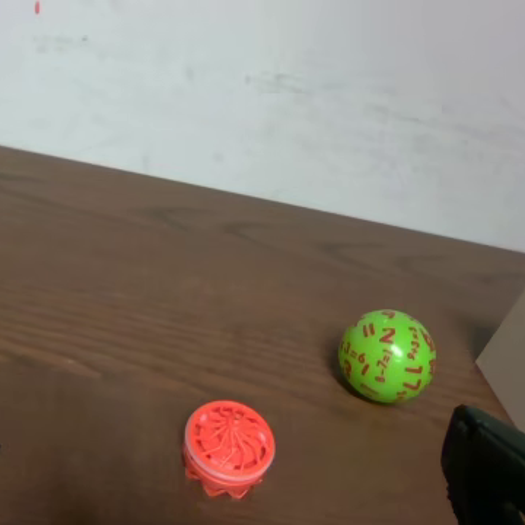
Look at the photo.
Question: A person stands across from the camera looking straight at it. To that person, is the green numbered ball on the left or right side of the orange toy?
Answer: Left.

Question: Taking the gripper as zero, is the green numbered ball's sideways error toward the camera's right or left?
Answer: Right.

